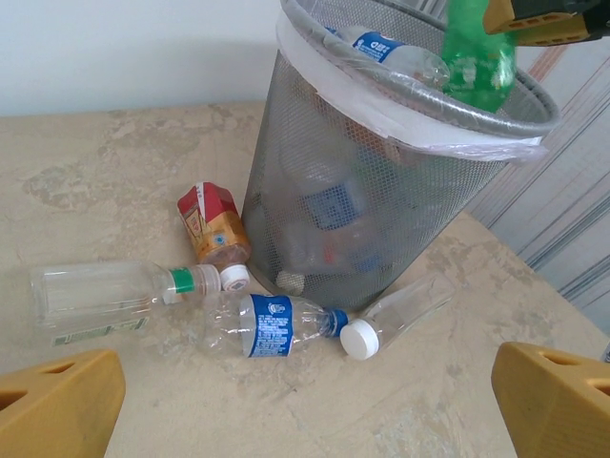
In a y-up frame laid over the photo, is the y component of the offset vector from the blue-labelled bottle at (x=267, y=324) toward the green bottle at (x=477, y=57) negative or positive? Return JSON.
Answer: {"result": "positive"}
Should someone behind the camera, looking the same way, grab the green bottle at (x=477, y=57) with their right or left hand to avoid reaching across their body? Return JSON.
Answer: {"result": "right"}
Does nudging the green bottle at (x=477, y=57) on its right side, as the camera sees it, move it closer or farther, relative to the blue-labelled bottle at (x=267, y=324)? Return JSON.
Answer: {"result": "closer"}
